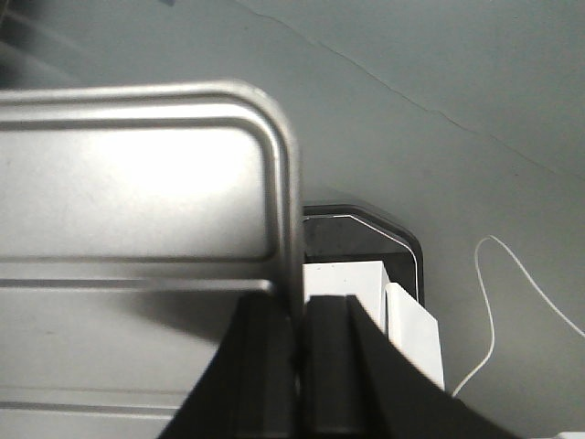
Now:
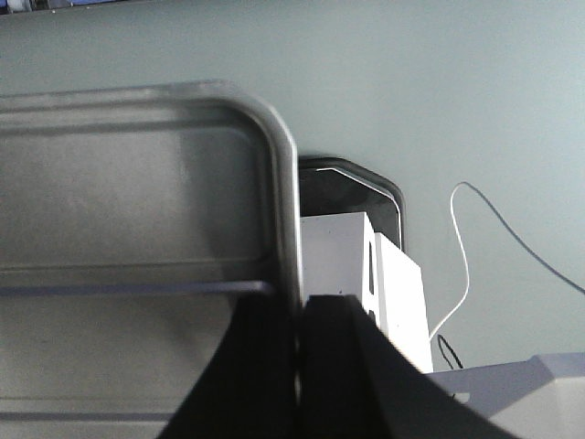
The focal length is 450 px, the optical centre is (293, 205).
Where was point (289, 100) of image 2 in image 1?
[314, 148]
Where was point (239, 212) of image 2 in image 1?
moved
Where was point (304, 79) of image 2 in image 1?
[331, 128]
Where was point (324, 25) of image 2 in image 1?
[352, 78]
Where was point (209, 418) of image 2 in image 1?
on the gripper
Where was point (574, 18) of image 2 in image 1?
out of view
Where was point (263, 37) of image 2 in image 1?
[292, 88]
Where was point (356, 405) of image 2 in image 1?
on the gripper
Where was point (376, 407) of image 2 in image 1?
on the gripper
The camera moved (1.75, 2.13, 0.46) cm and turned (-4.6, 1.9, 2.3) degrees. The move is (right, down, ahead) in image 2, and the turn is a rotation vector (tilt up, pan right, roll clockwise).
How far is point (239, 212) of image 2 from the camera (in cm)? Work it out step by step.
Same point in image 1: it moved, so can't triangulate
Depth by eye ≈ 12.7 cm
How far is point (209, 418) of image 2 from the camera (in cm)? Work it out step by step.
Same point in image 1: it moves with the camera, so can't triangulate
Depth by eye ≈ 6.8 cm
